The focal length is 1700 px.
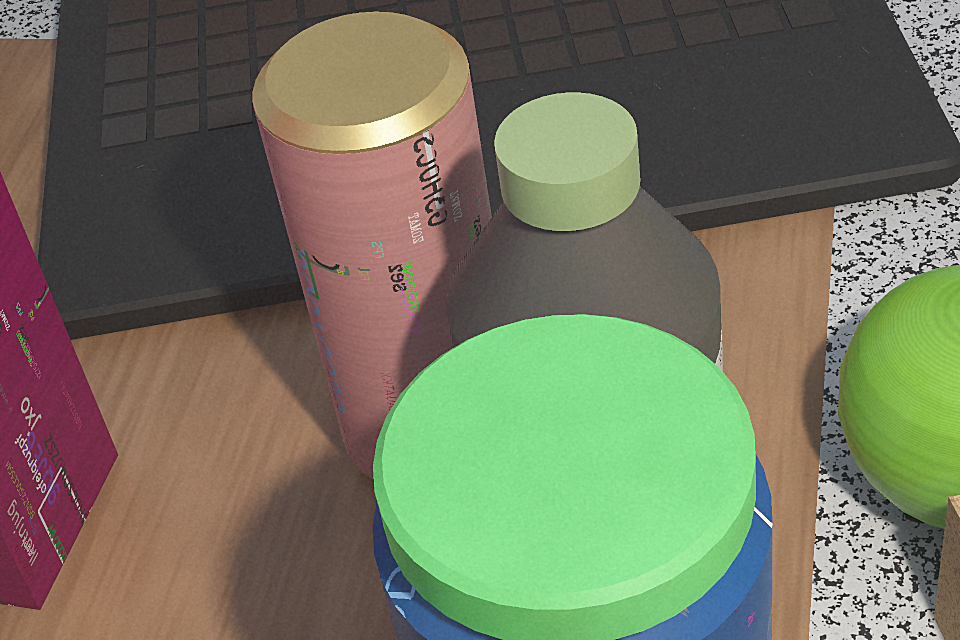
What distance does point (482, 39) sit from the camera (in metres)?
0.616

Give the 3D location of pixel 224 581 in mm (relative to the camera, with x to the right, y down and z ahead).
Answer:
(-71, 73, 473)

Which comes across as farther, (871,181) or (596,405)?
(871,181)

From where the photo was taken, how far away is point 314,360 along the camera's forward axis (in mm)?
530

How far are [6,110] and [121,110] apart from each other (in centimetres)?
5.9

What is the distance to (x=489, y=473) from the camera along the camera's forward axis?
0.308 metres

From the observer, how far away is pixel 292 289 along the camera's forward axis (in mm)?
543

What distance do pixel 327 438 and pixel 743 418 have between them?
0.217m

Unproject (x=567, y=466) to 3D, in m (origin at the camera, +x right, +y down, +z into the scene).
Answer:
(0.016, 0.026, 0.307)

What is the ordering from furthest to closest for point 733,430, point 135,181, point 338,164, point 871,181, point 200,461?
point 135,181 > point 871,181 > point 200,461 > point 338,164 > point 733,430

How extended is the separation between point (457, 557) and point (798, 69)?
0.335 metres

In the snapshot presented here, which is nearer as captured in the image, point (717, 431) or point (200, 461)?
point (717, 431)

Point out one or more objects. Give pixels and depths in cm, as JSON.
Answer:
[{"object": "jar", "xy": [573, 491], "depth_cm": 30.3}]

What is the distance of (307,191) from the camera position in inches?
16.03

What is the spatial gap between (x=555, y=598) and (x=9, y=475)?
0.697ft

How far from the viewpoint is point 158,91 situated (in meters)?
0.617

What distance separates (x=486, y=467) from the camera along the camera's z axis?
30.9 cm

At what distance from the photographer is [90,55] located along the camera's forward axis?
640 millimetres
